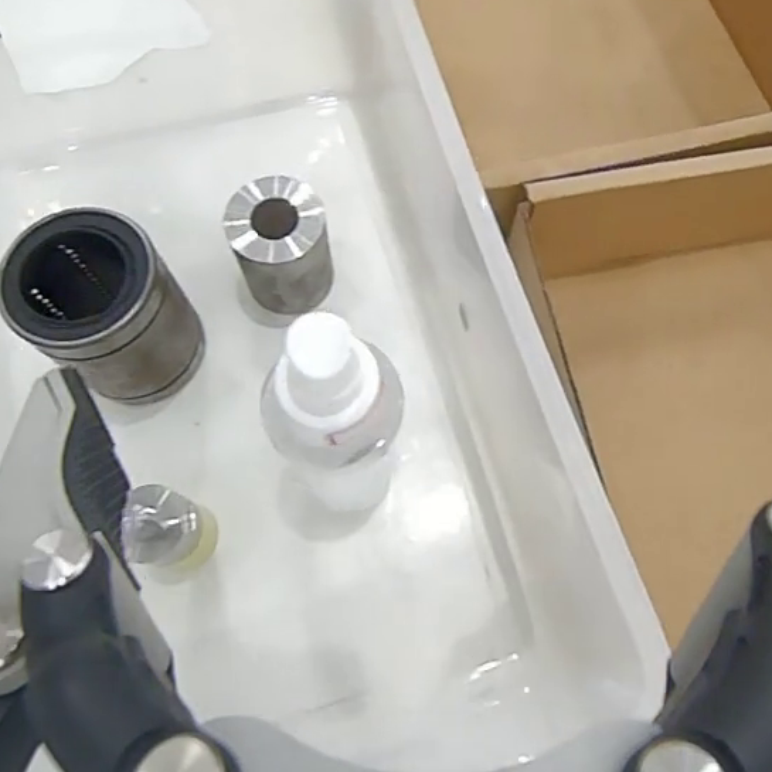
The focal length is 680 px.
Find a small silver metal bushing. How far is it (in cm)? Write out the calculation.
Pixel: (274, 220)
Opposite edges: (237, 262), (325, 227)
Apparent size = sqrt((325 - 237)^2 + (262 - 227)^2) = 95 px
Actual size ≈ 3.5 cm
Depth = focal length * actual size / apparent size = 680 * 3.5 / 95 = 25.1 cm
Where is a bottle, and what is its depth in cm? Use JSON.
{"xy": [336, 448], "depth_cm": 18.2}
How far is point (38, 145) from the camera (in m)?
0.311
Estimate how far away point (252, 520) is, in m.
0.267
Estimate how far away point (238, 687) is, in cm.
24.6
